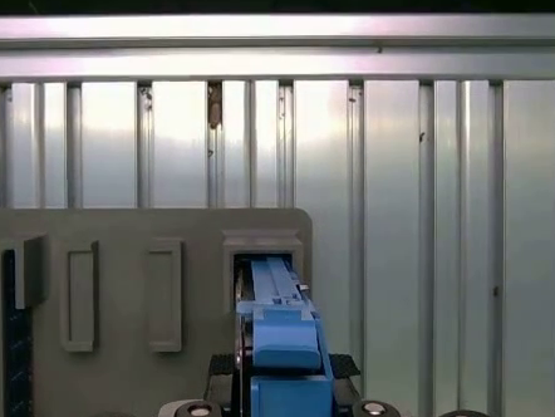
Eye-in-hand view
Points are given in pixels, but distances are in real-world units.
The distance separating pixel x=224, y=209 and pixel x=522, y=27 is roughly 193 mm.
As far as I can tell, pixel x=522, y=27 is 277 mm from the camera.
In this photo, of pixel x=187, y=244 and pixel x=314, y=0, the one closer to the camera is pixel x=187, y=244.
